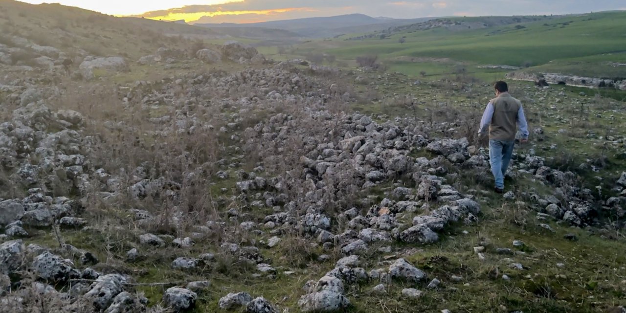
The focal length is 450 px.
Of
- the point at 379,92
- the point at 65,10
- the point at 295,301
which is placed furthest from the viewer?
the point at 65,10

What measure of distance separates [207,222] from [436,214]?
3312 millimetres

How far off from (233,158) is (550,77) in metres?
27.4

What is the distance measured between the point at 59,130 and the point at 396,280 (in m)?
9.39

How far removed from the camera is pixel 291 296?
4.65 metres

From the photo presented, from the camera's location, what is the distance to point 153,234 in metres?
6.09

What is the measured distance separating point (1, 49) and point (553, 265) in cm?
2610

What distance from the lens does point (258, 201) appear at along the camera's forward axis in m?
7.90

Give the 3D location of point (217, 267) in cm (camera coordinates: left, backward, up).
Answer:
(112, -527, -131)

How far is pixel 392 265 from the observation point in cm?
497

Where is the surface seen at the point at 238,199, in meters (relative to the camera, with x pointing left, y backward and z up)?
(1.31, -7.91, -0.75)

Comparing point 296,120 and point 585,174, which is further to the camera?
point 296,120

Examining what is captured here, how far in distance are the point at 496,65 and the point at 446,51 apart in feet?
55.1

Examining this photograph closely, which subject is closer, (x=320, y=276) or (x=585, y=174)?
(x=320, y=276)

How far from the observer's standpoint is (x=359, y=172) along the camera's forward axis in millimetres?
8328

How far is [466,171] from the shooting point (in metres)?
8.30

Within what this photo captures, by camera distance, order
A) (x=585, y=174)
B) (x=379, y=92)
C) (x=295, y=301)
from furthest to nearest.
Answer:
(x=379, y=92) → (x=585, y=174) → (x=295, y=301)

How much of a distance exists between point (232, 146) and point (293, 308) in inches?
282

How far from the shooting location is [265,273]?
533 centimetres

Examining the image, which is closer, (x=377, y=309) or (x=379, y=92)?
(x=377, y=309)

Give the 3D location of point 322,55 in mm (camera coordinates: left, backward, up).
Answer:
(-1055, -52406, 11722)

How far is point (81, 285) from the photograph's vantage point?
4379mm

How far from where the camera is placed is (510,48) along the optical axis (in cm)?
5975
